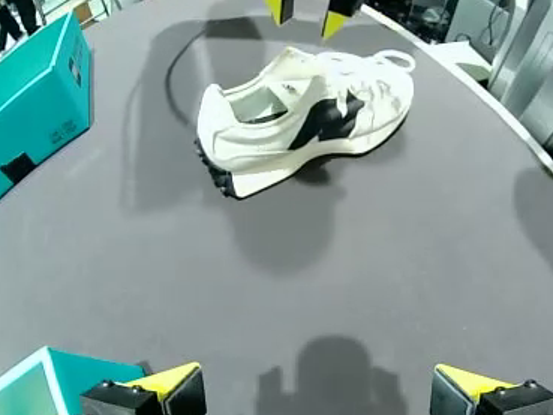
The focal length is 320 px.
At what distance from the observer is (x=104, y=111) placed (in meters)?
0.488

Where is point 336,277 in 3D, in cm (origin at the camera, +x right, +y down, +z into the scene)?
(5.9, 7.0, 30.5)

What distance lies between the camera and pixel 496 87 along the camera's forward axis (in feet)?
2.285

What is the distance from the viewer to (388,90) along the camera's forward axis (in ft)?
1.182

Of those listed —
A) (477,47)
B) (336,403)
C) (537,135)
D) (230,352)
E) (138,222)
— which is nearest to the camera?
(336,403)

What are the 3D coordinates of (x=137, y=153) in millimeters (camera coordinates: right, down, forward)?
(-200, -81, 420)

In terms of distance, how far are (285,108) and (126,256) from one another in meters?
0.246

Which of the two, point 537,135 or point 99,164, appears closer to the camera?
point 99,164

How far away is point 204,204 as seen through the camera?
0.363 meters

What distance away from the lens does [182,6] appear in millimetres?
709

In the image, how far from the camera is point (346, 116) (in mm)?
340

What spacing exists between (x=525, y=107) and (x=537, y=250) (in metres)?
0.516

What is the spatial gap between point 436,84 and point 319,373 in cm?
47.9

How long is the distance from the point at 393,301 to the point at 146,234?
0.283 m

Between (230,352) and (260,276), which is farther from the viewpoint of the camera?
(260,276)

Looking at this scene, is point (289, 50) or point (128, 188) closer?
point (289, 50)

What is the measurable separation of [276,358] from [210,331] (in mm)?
70

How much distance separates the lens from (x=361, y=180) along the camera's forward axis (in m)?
0.364

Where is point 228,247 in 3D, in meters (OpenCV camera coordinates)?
(-0.051, 0.041, 0.332)

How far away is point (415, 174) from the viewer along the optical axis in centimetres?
36.4

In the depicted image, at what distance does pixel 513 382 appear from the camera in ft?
0.732

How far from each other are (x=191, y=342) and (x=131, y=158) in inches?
10.67

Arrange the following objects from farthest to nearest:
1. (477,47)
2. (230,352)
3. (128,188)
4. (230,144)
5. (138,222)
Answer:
(477,47)
(128,188)
(138,222)
(230,144)
(230,352)
